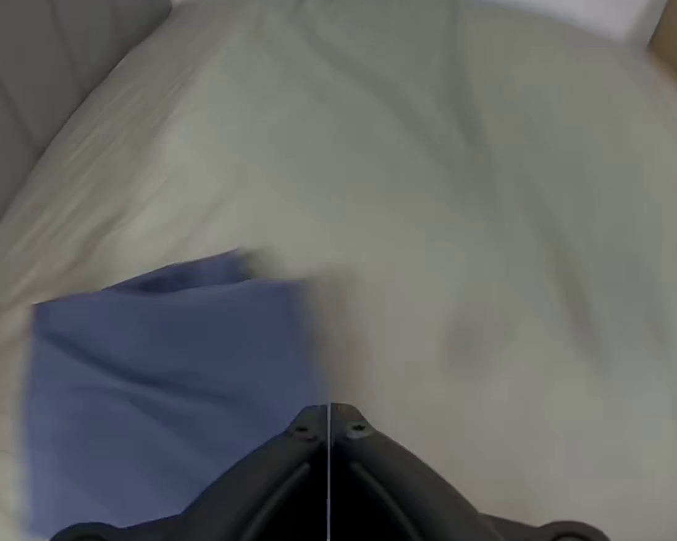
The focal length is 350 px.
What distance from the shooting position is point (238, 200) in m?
0.29

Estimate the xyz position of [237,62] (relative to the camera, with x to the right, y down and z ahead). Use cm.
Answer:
(-13.7, -28.7, 41.6)

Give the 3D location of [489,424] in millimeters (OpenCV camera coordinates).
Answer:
(102, 103, 208)

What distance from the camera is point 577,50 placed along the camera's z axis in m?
0.57

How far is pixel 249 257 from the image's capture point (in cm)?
26.2

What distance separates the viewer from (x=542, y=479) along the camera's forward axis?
0.19 meters

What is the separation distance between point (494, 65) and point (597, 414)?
0.49m

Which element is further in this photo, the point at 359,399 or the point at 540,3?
the point at 540,3

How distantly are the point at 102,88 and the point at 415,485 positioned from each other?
23.37 inches

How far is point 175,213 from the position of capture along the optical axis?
28.1cm

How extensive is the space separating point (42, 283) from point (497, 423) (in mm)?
391

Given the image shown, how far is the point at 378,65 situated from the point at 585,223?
0.32 meters

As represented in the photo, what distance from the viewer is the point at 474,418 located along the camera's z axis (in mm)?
211

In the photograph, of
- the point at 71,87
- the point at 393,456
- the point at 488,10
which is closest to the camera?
the point at 393,456

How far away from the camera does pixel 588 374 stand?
0.738 ft

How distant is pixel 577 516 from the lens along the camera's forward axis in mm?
172

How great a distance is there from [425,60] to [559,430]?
0.48 m

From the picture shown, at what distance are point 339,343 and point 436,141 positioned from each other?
234mm

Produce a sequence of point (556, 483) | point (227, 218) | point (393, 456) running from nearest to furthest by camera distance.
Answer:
point (393, 456) < point (556, 483) < point (227, 218)

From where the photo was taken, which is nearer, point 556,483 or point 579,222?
point 556,483

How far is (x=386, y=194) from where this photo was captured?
0.982ft

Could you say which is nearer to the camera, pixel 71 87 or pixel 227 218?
pixel 227 218

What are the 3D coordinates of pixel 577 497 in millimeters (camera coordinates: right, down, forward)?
(172, 163, 179)
